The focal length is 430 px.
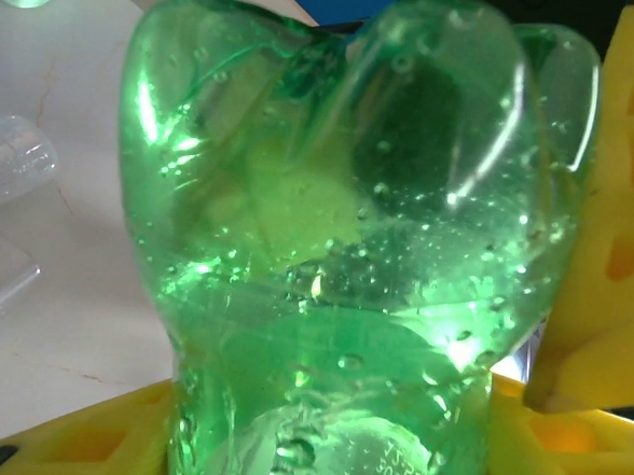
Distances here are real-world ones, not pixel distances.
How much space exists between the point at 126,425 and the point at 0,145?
32.4cm

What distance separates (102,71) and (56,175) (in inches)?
6.29

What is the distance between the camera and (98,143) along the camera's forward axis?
0.425m

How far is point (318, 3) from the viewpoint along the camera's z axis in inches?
22.85

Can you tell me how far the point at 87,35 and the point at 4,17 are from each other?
0.256ft

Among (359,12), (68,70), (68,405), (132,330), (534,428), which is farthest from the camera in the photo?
(359,12)

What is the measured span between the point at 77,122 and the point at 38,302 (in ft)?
0.634

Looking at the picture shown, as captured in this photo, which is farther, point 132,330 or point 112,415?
point 132,330

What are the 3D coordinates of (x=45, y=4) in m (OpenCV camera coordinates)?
(-0.299, -0.257, 0.467)

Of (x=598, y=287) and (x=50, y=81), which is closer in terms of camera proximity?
(x=598, y=287)

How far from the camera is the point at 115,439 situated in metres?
0.070

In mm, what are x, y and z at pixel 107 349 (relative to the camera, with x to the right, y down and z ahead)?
(-167, 90, 337)

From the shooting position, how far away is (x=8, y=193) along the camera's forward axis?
0.308 metres

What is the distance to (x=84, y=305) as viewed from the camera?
0.342m

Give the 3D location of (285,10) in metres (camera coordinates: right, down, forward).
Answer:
(-0.045, -0.320, 0.596)

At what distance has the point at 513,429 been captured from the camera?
67mm

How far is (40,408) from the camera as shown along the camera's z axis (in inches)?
11.48

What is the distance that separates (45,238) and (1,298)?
0.305 feet

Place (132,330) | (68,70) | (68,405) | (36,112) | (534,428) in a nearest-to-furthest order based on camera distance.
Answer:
(534,428) < (68,405) < (132,330) < (36,112) < (68,70)

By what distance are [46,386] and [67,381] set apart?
0.51 inches

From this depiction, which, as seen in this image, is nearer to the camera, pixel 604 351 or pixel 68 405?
pixel 604 351

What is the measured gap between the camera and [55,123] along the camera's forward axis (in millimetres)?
405

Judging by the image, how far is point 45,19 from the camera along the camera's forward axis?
1.502ft
